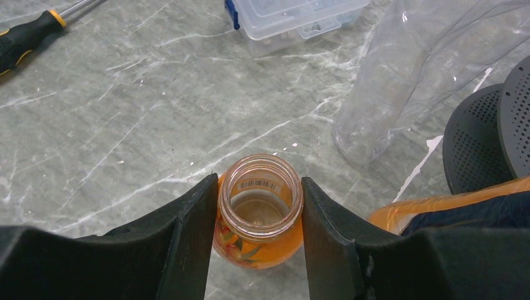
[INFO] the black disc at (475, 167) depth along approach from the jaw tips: 56 mm
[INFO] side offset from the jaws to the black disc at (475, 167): 184 mm to the right
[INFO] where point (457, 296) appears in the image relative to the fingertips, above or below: below
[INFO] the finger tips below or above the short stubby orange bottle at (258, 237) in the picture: above
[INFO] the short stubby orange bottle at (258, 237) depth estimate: 121 mm
